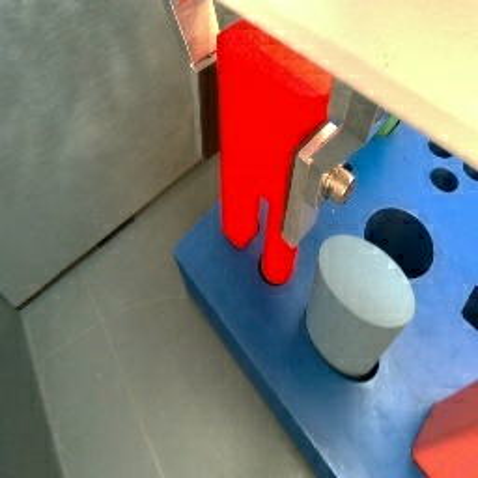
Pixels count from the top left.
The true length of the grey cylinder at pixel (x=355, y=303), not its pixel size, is 0.054 metres.
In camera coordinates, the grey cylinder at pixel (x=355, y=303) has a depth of 0.123 metres.
